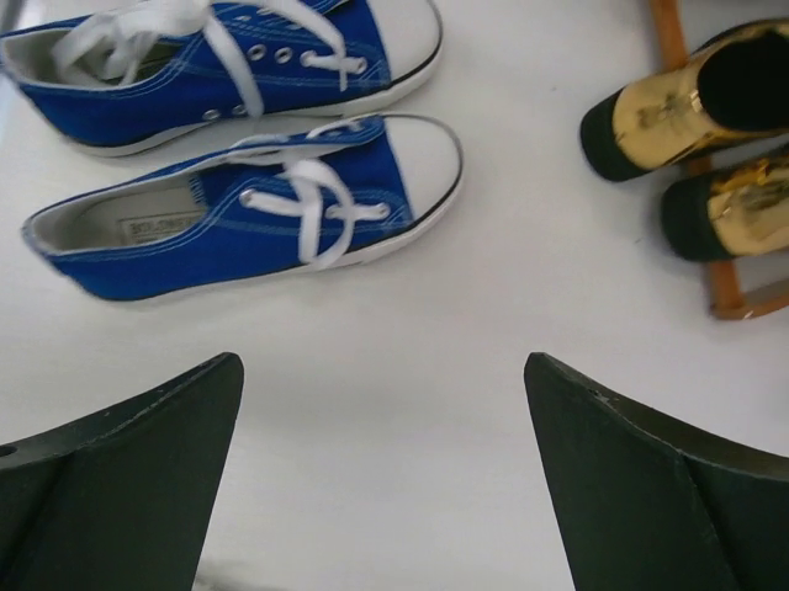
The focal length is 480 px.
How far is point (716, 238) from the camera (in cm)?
34.7
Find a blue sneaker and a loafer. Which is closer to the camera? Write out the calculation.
Blue sneaker: pixel (125, 80), depth ~ 24.4 cm
Loafer: pixel (727, 214), depth ~ 33.6 cm
Depths: 24.4 < 33.6
Closer: blue sneaker
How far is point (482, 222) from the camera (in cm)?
36.7
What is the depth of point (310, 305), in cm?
32.8
